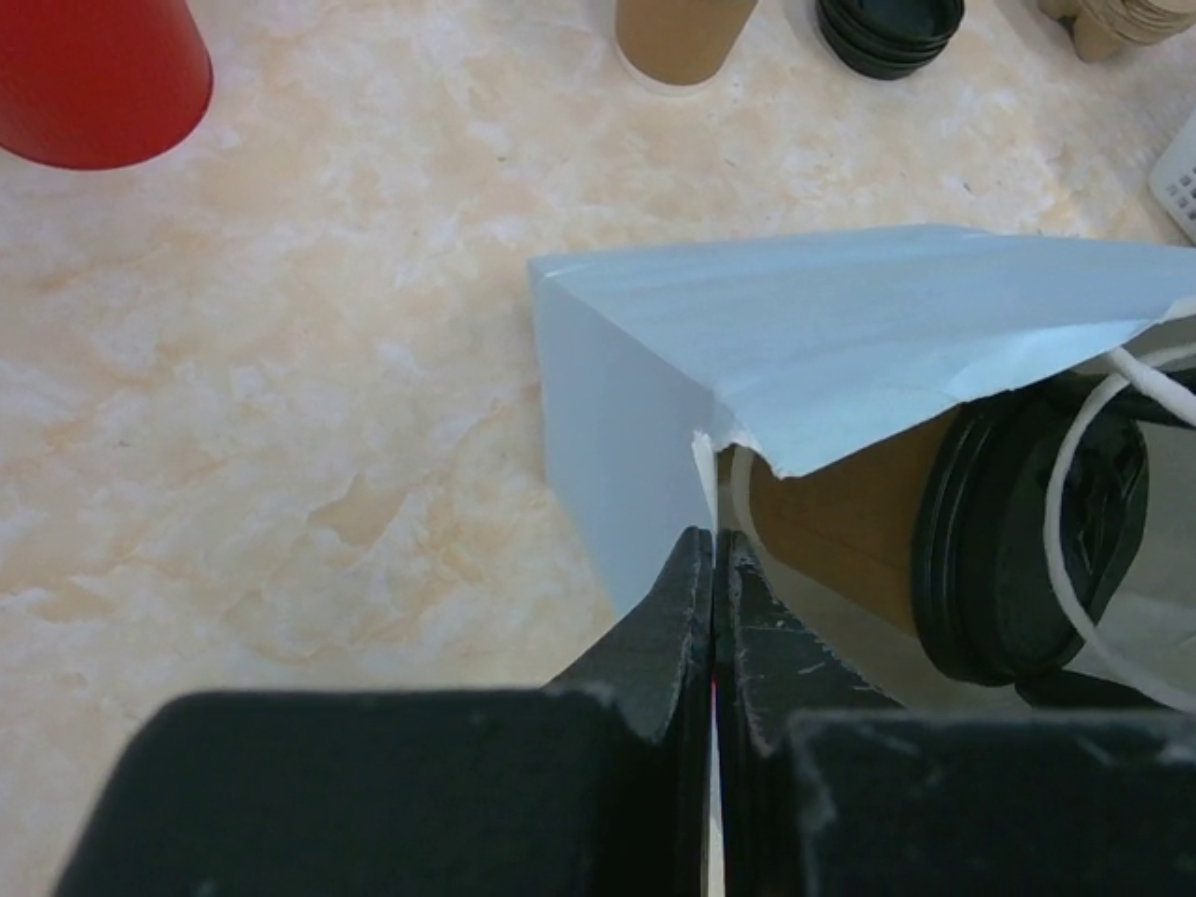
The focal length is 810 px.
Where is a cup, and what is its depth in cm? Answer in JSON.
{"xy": [677, 36], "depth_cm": 42.3}
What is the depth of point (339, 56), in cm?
42.3
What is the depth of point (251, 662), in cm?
33.6
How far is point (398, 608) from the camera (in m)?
0.357
